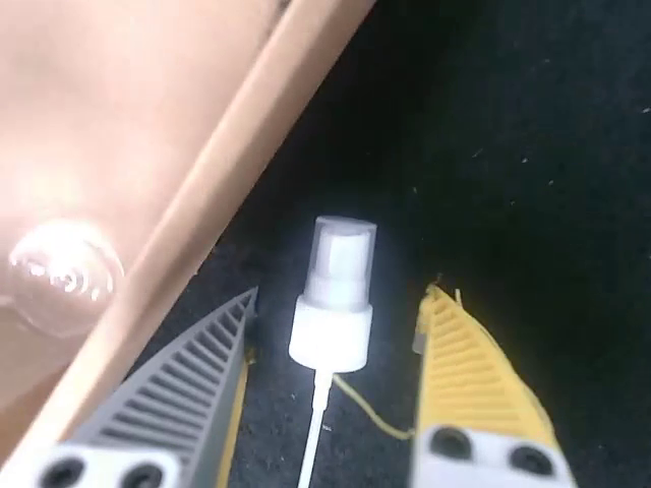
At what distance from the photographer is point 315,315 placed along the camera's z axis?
0.417 feet

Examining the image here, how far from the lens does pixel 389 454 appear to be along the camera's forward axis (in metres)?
0.16

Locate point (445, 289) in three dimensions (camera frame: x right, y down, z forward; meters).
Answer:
(0.041, 0.015, 0.153)

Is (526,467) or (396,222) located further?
(396,222)

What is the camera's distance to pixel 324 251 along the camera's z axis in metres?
0.13

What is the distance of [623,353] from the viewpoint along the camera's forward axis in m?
0.15

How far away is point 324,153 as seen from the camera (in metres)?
0.15

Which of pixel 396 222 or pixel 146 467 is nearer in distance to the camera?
pixel 146 467

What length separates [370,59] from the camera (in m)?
0.14

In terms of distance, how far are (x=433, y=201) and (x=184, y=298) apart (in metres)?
0.09

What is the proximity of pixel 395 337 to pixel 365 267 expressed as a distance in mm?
40

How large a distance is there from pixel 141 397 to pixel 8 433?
0.233 feet

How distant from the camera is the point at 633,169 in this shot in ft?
0.47

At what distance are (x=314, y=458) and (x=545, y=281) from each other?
0.333ft

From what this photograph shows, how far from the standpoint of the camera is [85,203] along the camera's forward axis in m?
0.16

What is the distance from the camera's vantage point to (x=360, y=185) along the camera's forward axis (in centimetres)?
15.2

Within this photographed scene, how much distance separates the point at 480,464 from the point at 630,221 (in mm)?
107

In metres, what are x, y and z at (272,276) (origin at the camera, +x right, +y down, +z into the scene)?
(-0.018, 0.011, 0.160)

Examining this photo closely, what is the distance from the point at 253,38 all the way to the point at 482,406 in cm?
12.6

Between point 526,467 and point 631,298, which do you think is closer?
point 526,467

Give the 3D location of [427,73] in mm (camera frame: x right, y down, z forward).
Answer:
(33, -53, 144)
